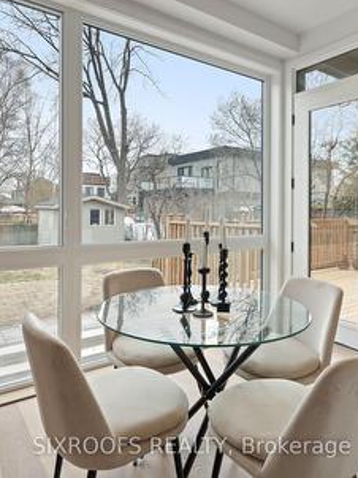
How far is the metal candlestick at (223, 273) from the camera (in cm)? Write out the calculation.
Endpoints: (222, 245), (222, 312)
True size ≈ 35.6 cm
Size in the image = 312 - 245 = 67 px
Focal length ≈ 380 px
Depth = focal length · true size / size in the image = 380 · 35.6 / 67 = 201.9 cm
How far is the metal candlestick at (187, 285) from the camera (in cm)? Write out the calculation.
Endpoints: (190, 242), (180, 312)
True size ≈ 36.5 cm
Size in the image = √((190 - 180)² + (312 - 242)²) = 71 px
Depth = focal length · true size / size in the image = 380 · 36.5 / 71 = 195.4 cm
